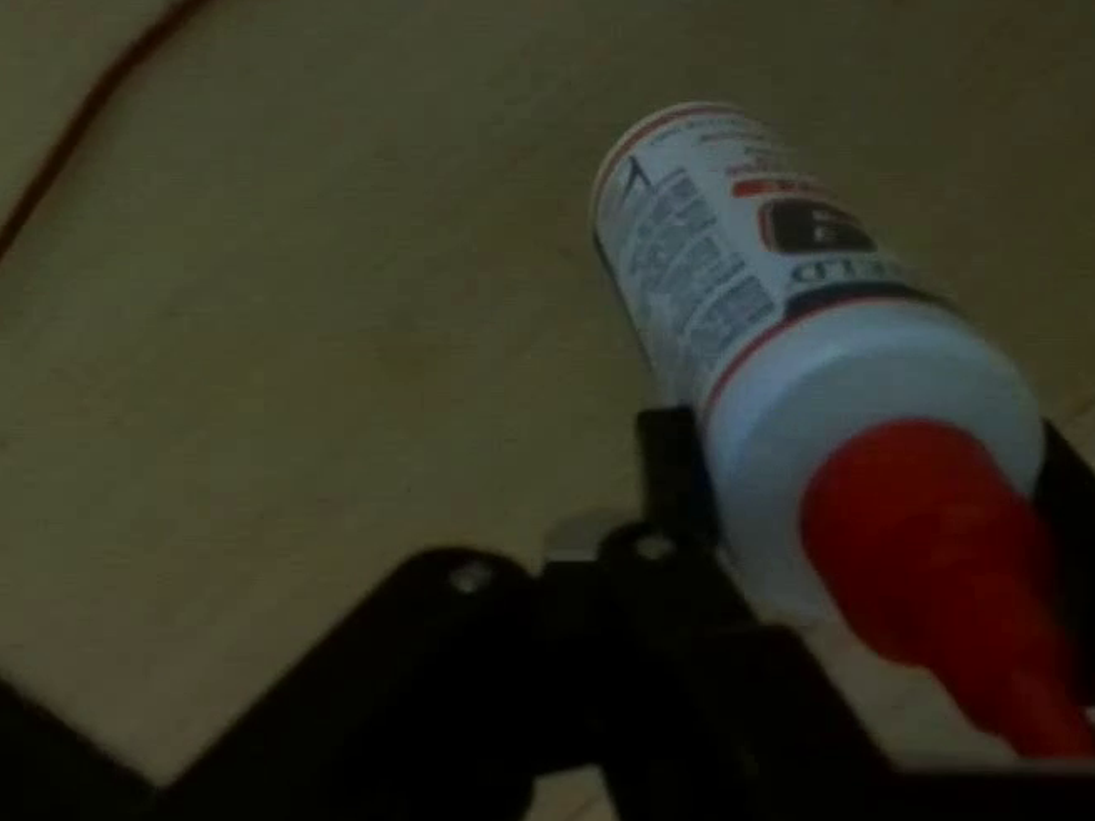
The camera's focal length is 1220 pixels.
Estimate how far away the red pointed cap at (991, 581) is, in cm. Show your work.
True size: about 2.3 cm
Endpoints: (894, 659), (1049, 535)
Size in the image = sqrt((1049 - 894)^2 + (659 - 535)^2) = 198 px
Depth = focal length * true size / size in the image = 1220 * 2.3 / 198 = 14.2 cm
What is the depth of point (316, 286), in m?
0.252
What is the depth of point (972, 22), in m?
0.278
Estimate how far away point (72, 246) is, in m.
0.232
